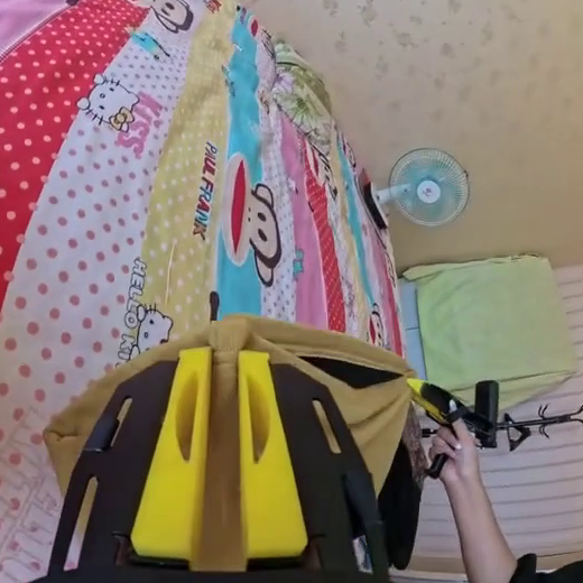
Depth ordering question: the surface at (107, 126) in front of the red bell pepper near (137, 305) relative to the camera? Not visible.
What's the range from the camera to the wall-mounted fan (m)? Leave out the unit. 1.445
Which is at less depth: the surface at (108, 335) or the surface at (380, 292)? surface at (108, 335)
